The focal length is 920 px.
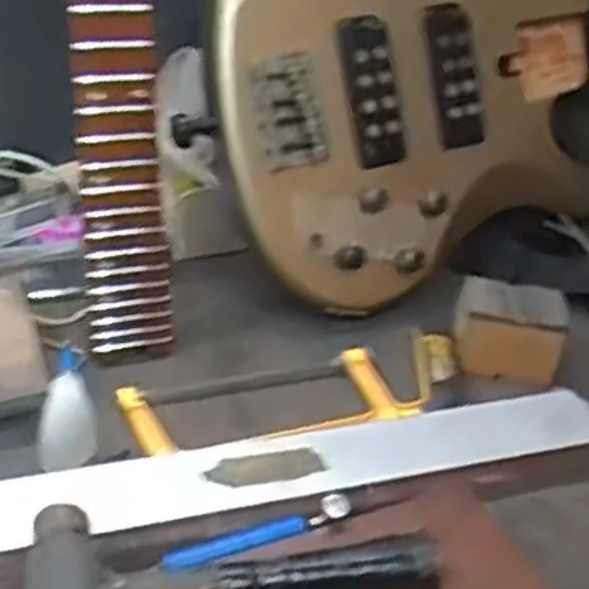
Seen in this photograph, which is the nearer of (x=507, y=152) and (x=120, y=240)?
(x=120, y=240)

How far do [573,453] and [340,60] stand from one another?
0.32 m

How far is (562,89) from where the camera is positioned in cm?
81.4

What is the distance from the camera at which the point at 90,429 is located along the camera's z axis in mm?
541

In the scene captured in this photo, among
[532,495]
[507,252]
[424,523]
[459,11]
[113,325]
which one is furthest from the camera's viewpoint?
[507,252]

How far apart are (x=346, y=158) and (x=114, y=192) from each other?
0.578 ft

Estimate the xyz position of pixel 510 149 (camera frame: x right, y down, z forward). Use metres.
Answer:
(0.177, -0.119, 0.760)

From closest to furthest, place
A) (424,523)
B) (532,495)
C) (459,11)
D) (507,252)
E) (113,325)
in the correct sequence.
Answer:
(424,523), (532,495), (113,325), (459,11), (507,252)

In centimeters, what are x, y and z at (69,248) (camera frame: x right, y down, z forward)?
(-16.6, -3.4, 67.7)

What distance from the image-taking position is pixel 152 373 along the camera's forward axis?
2.091ft

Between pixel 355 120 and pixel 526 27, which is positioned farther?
pixel 526 27

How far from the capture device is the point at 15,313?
604 millimetres

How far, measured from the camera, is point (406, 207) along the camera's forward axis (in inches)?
27.90

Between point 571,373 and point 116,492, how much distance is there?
400 mm

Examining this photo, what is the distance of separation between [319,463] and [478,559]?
0.11 metres

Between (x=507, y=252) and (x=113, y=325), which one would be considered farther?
(x=507, y=252)

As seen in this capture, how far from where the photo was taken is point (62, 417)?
0.53m

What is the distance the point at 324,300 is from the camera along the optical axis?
69.2 cm

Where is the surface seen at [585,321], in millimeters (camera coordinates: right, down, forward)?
(234, 22, 742)

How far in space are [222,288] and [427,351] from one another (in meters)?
0.17

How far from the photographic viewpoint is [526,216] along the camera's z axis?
782mm

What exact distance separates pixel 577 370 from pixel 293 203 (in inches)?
10.70

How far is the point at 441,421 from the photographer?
0.56 m
